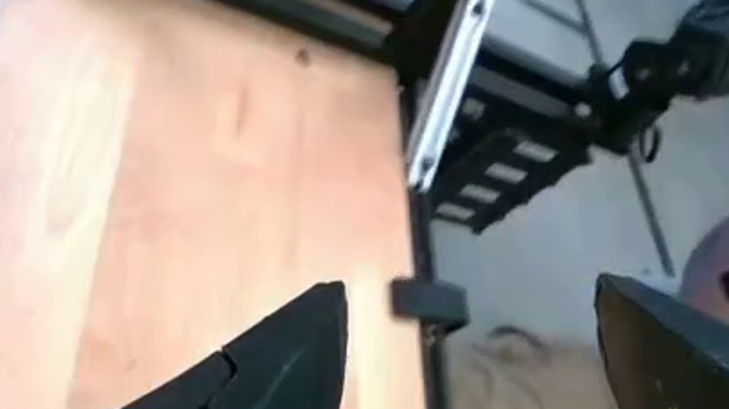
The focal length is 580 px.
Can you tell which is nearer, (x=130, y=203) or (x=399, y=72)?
(x=130, y=203)

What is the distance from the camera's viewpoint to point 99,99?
1.060ft

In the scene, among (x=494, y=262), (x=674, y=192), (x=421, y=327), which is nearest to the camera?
(x=421, y=327)

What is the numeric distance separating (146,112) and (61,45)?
0.182 feet

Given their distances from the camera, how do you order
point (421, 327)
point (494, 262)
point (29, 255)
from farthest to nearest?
point (494, 262)
point (421, 327)
point (29, 255)

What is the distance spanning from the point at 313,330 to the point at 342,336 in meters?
0.02

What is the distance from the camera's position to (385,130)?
16.48 inches

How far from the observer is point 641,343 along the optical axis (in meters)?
0.09

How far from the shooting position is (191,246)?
0.31 m

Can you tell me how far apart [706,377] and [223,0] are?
1.270 feet

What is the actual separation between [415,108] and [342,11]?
91 millimetres

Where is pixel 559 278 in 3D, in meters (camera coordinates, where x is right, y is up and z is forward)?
(0.526, -0.200, 1.532)

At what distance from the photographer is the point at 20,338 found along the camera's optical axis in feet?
0.84

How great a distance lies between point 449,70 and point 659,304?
34.1 cm

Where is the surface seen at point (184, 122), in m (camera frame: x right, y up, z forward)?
(-0.103, 0.047, 0.342)

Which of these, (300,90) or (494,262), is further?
(494,262)

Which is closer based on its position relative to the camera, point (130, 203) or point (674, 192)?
point (130, 203)

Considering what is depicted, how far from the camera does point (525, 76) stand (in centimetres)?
47.4

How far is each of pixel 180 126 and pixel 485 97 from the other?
0.24 meters

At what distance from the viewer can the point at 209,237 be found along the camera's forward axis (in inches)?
12.47

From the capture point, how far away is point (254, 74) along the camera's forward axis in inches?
15.11

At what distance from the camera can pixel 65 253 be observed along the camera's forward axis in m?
0.28

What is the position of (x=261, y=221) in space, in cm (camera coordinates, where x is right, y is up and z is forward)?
(-5.8, -0.9, 33.6)
